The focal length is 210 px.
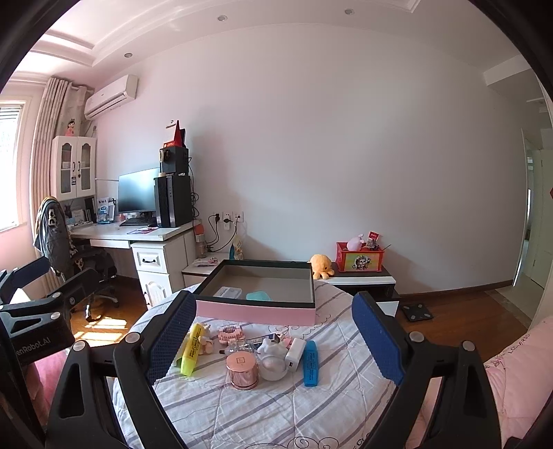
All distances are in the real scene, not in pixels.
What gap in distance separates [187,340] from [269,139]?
58.20 inches

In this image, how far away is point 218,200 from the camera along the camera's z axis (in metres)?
1.625

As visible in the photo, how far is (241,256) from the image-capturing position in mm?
1589

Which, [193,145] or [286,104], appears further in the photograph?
[193,145]

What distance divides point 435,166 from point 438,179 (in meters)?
0.112

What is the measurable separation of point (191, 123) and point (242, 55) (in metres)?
0.769

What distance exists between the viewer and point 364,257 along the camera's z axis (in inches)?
54.12

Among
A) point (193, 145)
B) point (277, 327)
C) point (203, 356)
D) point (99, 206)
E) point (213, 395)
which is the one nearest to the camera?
point (213, 395)

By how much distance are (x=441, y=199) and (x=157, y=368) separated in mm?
2041

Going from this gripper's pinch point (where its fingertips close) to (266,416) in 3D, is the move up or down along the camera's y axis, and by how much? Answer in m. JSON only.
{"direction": "down", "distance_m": 0.207}

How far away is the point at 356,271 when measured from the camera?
140.0 cm

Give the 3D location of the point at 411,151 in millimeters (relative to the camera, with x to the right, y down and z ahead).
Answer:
(1117, -687, 1352)

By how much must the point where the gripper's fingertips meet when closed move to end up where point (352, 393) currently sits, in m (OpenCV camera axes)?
(0.118, 0.198, 0.108)

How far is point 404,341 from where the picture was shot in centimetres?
6.8

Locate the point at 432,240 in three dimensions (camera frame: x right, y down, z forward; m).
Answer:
(1.398, 0.038, 1.474)

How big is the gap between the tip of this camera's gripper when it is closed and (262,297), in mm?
363

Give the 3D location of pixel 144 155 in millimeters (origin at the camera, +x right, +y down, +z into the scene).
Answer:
(-1193, -755, 1621)

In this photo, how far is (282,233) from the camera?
162.2 centimetres

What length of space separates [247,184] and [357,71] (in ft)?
4.410

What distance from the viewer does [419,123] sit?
1280 mm

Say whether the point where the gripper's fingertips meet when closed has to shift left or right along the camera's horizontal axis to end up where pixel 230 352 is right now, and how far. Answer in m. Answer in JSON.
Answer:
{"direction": "left", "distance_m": 0.075}

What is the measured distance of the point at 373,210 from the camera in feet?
4.916

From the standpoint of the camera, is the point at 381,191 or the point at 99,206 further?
the point at 99,206

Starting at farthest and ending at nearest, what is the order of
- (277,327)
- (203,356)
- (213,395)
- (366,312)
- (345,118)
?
1. (345,118)
2. (277,327)
3. (203,356)
4. (213,395)
5. (366,312)

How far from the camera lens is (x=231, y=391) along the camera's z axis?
0.255m

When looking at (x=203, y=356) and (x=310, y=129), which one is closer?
(x=203, y=356)

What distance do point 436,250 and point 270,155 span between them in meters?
1.650
